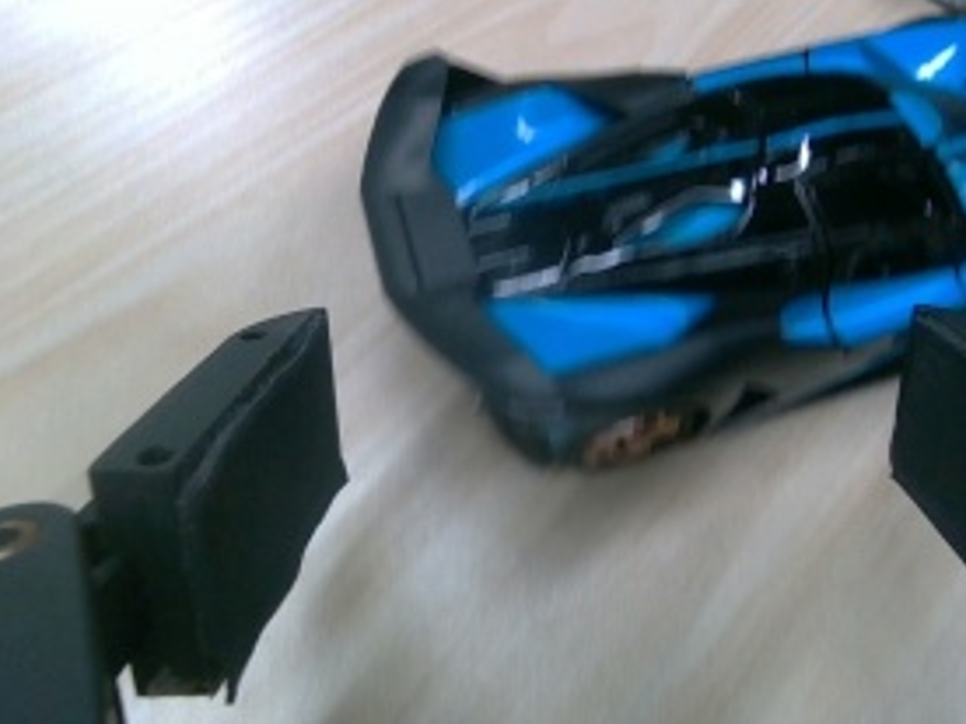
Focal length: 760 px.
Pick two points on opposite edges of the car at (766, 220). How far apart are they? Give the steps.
Actual span ≈ 6.2 cm
Edge pixels: (755, 62), (780, 411)
Apparent span = sqrt((780 - 755)^2 + (411 - 62)^2) = 350 px
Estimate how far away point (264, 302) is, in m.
0.140
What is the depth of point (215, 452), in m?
0.063
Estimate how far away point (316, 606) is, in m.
0.114
